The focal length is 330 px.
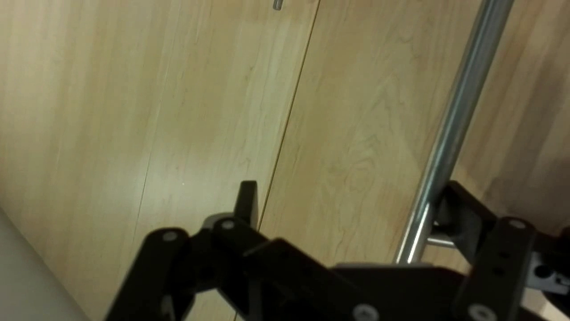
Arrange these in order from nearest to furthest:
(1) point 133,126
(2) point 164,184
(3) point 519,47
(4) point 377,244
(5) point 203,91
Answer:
1. (3) point 519,47
2. (4) point 377,244
3. (5) point 203,91
4. (2) point 164,184
5. (1) point 133,126

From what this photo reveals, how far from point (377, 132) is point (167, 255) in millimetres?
336

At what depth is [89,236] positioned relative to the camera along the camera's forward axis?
80.7 cm

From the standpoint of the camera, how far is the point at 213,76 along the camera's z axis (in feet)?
1.856

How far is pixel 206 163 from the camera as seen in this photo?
0.569 m

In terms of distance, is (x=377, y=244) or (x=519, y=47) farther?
(x=377, y=244)

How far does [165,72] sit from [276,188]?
0.354 metres

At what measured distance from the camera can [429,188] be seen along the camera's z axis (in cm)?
15.9

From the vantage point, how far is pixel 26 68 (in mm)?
1091

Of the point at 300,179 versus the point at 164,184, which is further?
the point at 164,184

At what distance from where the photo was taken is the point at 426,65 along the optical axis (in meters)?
0.363

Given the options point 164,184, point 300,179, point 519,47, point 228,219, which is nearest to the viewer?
point 228,219

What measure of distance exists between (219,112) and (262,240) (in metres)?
0.475

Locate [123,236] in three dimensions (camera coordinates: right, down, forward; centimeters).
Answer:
(-35.9, 16.7, 71.8)

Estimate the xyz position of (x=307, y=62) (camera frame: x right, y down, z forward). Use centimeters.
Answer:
(2.8, -13.8, 45.4)

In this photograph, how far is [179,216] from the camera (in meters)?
0.608

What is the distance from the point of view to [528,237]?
0.353 feet

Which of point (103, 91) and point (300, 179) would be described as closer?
point (300, 179)

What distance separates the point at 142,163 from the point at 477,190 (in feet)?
1.992

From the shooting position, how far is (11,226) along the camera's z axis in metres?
1.114

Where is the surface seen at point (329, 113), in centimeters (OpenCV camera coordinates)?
(5.6, -6.3, 43.2)

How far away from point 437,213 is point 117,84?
0.778 meters

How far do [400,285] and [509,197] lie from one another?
0.962ft
